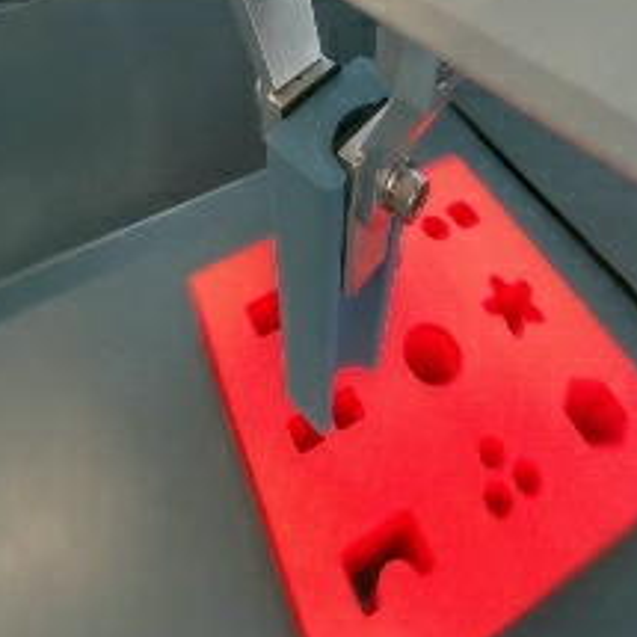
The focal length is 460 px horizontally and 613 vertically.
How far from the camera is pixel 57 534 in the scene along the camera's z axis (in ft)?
0.918

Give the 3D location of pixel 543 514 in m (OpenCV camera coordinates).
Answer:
(0.116, 0.076, 0.239)

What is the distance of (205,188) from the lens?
0.434 m

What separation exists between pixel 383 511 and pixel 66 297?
289 mm

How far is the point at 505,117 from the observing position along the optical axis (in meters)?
0.450

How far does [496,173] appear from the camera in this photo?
1.480ft

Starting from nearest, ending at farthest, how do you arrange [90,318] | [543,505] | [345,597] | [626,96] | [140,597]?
[626,96] → [345,597] → [543,505] → [140,597] → [90,318]

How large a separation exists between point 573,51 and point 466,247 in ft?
0.911

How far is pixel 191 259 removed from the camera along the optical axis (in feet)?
1.294

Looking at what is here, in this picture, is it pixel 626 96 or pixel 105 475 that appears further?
pixel 105 475

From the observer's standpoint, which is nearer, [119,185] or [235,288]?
[235,288]

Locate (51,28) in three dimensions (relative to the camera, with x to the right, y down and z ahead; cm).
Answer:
(-18.9, -15.4, 32.3)

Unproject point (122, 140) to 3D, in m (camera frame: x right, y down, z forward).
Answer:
(-0.162, -0.111, 0.380)

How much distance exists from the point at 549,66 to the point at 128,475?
300 mm

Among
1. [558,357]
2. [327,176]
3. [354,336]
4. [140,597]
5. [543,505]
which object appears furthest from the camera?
[558,357]

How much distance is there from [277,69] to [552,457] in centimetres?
22.0

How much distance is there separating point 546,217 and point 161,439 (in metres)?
0.355

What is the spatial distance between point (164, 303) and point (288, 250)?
25.9 centimetres

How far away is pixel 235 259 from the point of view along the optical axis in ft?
1.067

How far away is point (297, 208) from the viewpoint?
12.6cm

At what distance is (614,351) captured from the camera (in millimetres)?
289

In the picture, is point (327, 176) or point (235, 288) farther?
point (235, 288)

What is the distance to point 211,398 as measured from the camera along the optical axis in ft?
1.076
